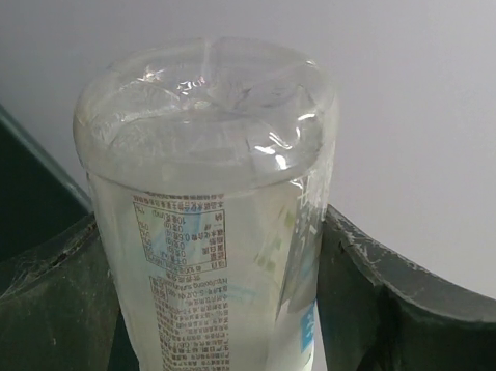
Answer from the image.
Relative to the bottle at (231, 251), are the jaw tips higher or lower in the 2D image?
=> Higher
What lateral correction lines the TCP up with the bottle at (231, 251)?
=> Right: 0.2 in
